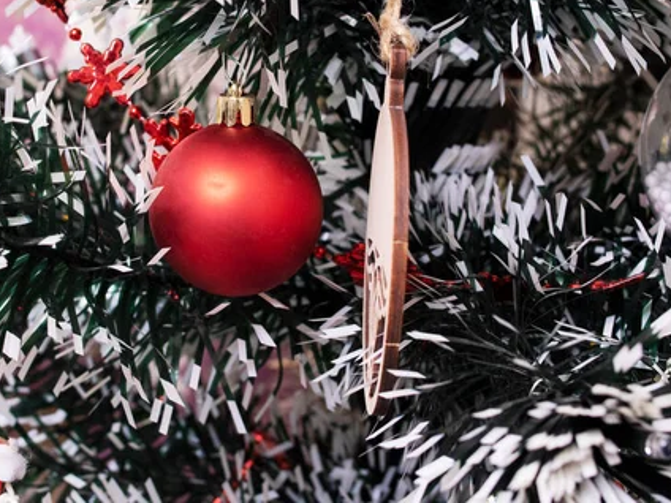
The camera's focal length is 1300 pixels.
How wide is the decorative star at (103, 73) where the fingers would close on it, in inches? No need to be exact. Return JSON.
Answer: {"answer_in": 1}
How long is the wooden ornament at (388, 241) in reality, in inches? No need to be exact. Return JSON.
Answer: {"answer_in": 4}
From this photo, how wide is the red bauble ornament at (236, 206), in inches? No need to be exact. Return JSON.
Answer: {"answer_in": 2}
I want to know how far the red bauble ornament at (236, 206) is from the decorative star at (103, 73). (in inches) No need to be exact. Return JSON.
Answer: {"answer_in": 3}
